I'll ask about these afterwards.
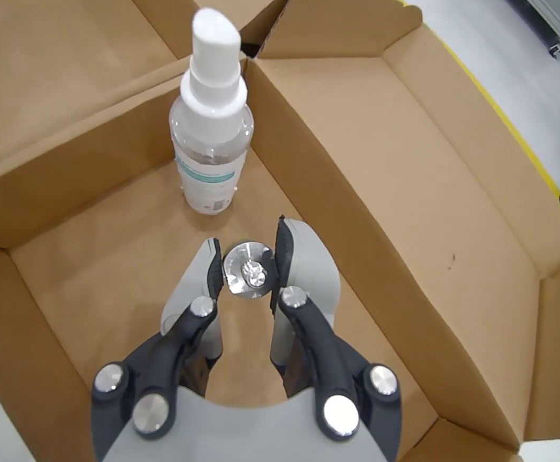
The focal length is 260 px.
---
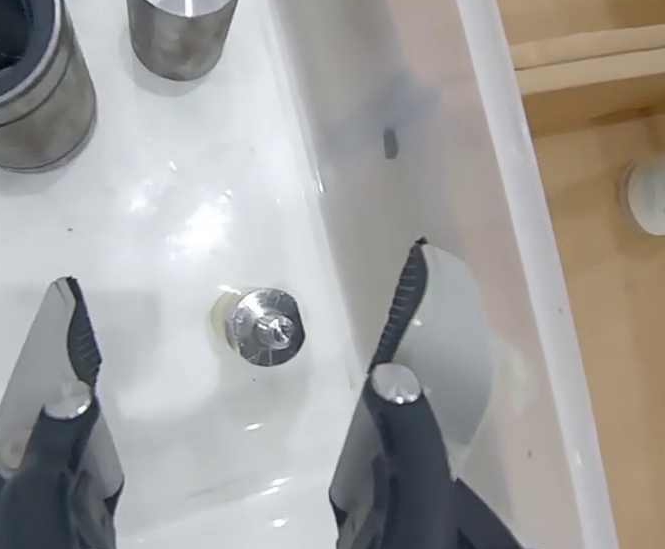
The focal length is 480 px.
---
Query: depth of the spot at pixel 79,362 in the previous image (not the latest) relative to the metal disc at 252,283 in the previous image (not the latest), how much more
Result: 4.0 cm
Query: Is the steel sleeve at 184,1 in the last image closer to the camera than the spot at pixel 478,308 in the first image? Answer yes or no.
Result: yes
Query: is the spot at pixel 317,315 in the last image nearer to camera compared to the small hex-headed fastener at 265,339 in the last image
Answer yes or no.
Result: no
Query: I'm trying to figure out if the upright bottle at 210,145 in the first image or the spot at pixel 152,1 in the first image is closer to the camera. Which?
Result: the upright bottle at 210,145 in the first image
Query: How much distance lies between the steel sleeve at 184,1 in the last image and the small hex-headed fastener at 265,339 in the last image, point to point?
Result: 10.6 cm
